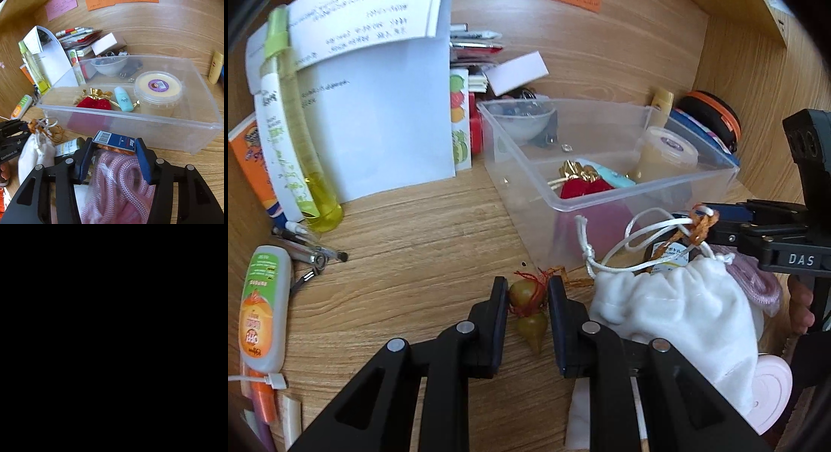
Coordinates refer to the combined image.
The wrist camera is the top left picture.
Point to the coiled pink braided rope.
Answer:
(121,186)

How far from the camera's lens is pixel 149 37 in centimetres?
23.4

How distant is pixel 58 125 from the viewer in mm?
193

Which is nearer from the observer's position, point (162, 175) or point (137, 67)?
point (162, 175)

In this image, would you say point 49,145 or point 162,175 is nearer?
point 162,175

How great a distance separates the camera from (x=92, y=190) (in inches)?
3.05

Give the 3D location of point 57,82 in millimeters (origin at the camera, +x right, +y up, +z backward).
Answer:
(-110, 60, -190)

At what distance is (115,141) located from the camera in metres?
0.113

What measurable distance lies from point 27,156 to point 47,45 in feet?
0.899

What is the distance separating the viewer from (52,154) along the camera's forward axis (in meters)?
0.114

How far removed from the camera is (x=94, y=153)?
10.9 centimetres

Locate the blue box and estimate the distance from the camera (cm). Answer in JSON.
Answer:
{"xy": [114, 142], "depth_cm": 11.2}

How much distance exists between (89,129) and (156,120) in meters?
0.101

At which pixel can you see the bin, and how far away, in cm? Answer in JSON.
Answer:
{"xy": [132, 119], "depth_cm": 9.6}

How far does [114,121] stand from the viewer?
111 mm

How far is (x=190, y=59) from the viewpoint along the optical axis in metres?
0.226

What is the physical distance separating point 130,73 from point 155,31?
15.4 centimetres

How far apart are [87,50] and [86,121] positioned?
20.9cm

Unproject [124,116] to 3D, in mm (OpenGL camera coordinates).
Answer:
(12, -4, -98)
